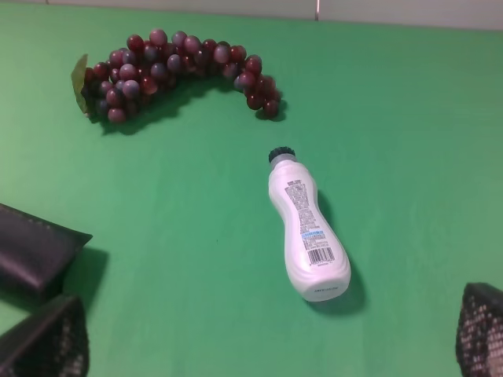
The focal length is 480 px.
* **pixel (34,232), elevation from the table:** 0.032 m.
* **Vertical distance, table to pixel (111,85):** 0.037 m.
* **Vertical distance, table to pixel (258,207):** 0.000 m.
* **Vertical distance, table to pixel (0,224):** 0.034 m.
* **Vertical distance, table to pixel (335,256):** 0.033 m.
